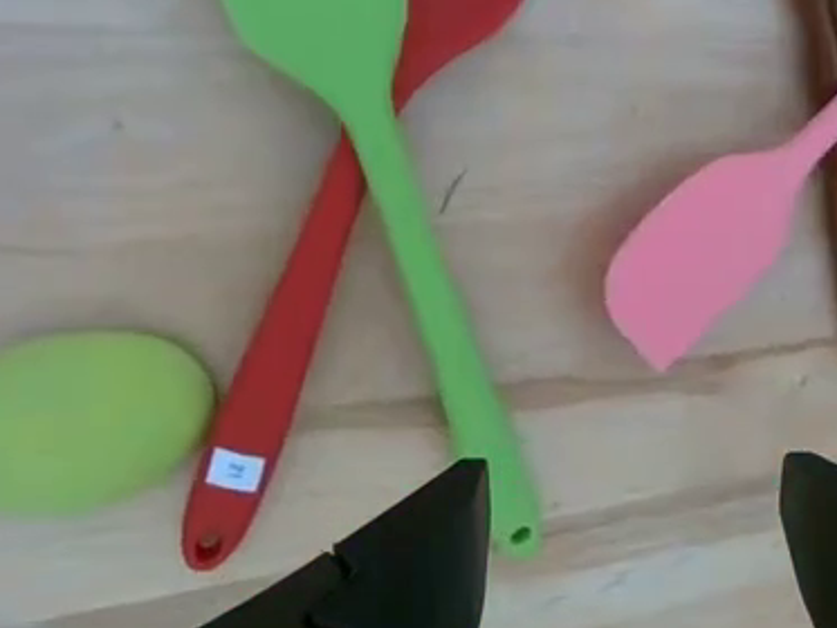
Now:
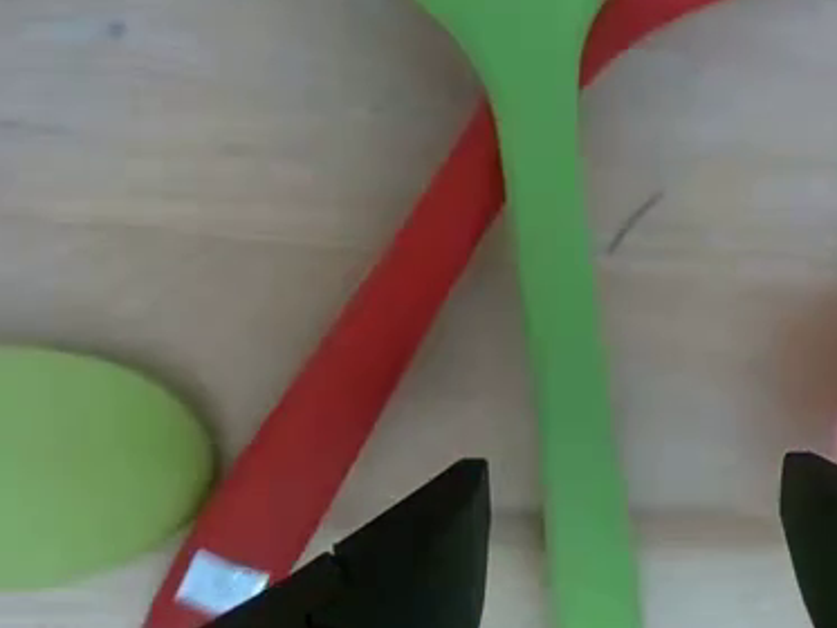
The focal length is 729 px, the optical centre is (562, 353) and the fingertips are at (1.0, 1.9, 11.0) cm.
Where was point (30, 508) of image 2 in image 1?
[94, 443]
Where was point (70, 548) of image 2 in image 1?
[122, 471]
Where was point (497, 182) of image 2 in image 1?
[360, 179]
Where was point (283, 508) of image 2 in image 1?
[265, 417]
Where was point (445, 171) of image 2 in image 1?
[326, 177]
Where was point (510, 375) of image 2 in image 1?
[395, 304]
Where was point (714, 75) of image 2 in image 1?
[478, 95]
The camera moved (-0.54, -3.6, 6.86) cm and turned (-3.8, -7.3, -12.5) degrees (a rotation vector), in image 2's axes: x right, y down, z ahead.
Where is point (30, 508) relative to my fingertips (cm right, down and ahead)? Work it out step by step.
Match in image 1: (94, 443)
Lens distortion: small
Corrected for the turn = (94, 443) rotated by (3.8, 7.3, 12.5) degrees = (213, 304)
Disparity in y = 304 - 508 = -204 px
Pixels from centre = 304 - 353 = -49 px
Depth = (focal length * move down - pixels from centre * move ahead) / disparity = (729 * (-3.6) - (-49) * 6.86) / (-204) = (-2624.4 - (-336.14)) / (-204) = -2288.26 / (-204) = 11.2 cm
Right of the camera = (x - centre x) * depth / focal length = (30 - 562) * 11.2 / 729 = -8.2 cm
Down from the camera = (y - centre y) * depth / focal length = (508 - 353) * 11.2 / 729 = 2.4 cm
From the fingertips = (right, down, depth) - fingertips = (-8.2, 2.4, 11.2) - (1.0, 1.9, 11.0) = (-9.2, 0.5, 0.2) cm
Between the fingers? no
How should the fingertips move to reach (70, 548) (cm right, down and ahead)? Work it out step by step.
Match in image 1: (122, 471)
Lens distortion: small
Corrected for the turn = (122, 471) rotated by (3.8, 7.3, 12.5) degrees = (233, 335)
Disparity in y = 335 - 548 = -213 px
Pixels from centre = 335 - 353 = -18 px
Depth = (focal length * move down - pixels from centre * move ahead) / disparity = (729 * (-3.6) - (-18) * 6.86) / (-213) = (-2624.4 - (-123.48)) / (-213) = -2500.92 / (-213) = 11.7 cm
Right of the camera = (x - centre x) * depth / focal length = (70 - 562) * 11.7 / 729 = -7.9 cm
Down from the camera = (y - centre y) * depth / focal length = (548 - 353) * 11.7 / 729 = 3.1 cm
From the fingertips = (right, down, depth) - fingertips = (-7.9, 3.1, 11.7) - (1.0, 1.9, 11.0) = (-8.9, 1.2, 0.7) cm
Between the fingers? no
